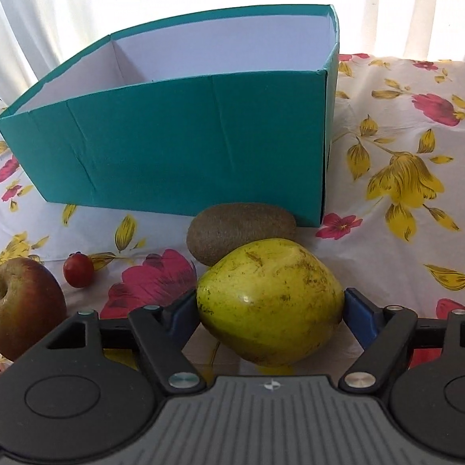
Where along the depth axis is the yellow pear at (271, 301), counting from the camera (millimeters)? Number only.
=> 102
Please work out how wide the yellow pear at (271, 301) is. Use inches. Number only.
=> 2.1
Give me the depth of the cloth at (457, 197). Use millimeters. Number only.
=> 208
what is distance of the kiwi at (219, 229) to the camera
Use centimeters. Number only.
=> 16.6
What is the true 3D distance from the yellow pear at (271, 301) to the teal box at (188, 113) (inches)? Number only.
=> 4.0
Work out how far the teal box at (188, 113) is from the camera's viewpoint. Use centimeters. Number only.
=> 14.3
